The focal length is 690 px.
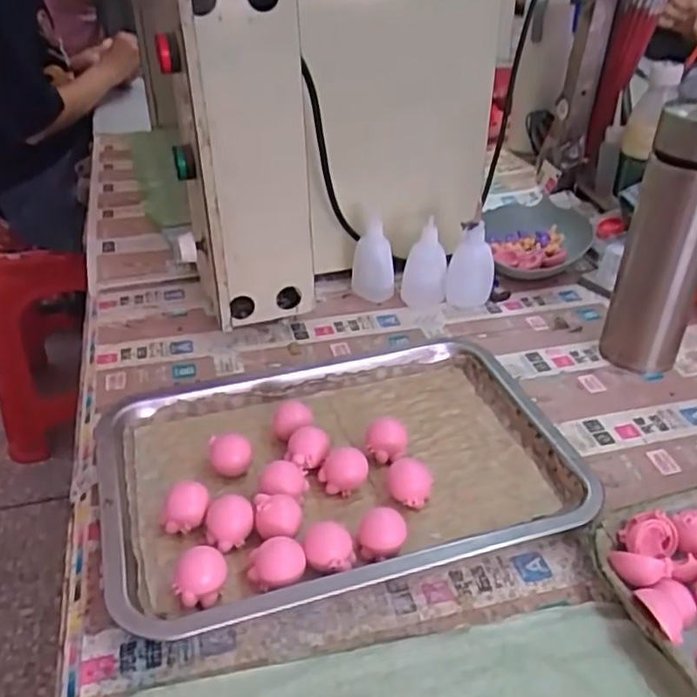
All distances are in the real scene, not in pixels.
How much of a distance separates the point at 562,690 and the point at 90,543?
0.288 meters

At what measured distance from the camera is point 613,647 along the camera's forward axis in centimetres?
37.3

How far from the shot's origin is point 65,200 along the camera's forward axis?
1.305 m

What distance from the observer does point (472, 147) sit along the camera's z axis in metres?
0.638

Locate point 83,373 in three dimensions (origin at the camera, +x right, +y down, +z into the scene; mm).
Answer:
(-226, 21, 585)

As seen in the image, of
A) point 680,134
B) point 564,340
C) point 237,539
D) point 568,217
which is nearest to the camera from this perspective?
point 237,539

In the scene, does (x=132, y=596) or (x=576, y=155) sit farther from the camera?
(x=576, y=155)

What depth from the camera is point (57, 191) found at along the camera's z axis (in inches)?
50.86

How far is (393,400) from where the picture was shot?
1.772 ft

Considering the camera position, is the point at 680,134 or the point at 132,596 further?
the point at 680,134

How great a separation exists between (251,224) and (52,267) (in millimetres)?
943

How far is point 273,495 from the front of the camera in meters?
0.428

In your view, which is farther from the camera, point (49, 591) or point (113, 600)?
point (49, 591)

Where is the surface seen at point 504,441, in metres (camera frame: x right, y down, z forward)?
(0.115, 0.069, 0.506)

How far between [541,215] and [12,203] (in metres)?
1.062

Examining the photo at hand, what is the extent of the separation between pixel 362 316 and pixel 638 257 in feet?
0.797

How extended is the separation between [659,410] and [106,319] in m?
0.488

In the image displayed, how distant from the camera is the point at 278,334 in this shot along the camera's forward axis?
0.623 metres

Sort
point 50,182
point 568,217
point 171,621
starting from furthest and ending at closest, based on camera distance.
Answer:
1. point 50,182
2. point 568,217
3. point 171,621

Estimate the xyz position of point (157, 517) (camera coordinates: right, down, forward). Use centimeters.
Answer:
(-12.3, 10.9, 44.1)

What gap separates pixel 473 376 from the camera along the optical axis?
55.5 centimetres

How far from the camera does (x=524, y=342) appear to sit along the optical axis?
2.023ft

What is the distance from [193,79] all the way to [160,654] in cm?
37.0
